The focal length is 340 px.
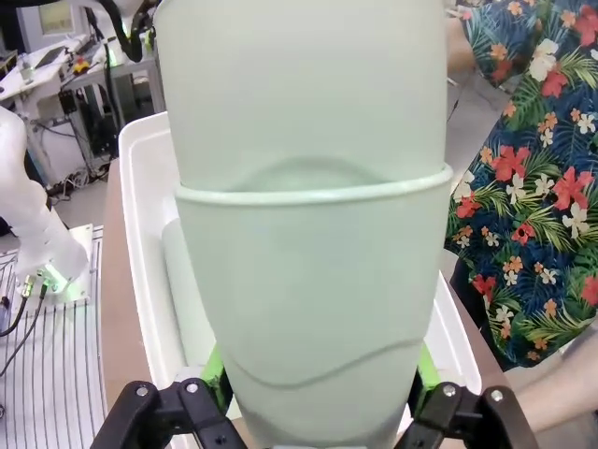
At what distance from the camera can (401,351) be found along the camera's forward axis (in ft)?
0.265

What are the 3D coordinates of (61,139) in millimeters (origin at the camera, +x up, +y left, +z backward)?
(660, 1611, -1800)

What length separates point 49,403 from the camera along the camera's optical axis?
0.487 m

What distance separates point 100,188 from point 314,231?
2.342 meters

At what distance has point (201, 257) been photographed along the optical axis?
74mm

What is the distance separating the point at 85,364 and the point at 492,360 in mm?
770

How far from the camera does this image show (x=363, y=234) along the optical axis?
0.062 meters

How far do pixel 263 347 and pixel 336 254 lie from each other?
31 millimetres

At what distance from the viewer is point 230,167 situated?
61 mm

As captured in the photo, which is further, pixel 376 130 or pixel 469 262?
pixel 469 262

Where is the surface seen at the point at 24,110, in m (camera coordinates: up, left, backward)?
(0.840, 1.824, -1.575)

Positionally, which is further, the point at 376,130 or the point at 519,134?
the point at 519,134

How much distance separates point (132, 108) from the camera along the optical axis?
235.5 cm

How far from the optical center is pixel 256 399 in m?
0.090

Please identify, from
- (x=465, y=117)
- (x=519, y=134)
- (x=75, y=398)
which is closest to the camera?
(x=519, y=134)

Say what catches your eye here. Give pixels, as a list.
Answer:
- pale green tumbler [187, 291]

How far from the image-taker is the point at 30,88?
56.05 inches

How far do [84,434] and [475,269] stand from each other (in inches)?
32.93
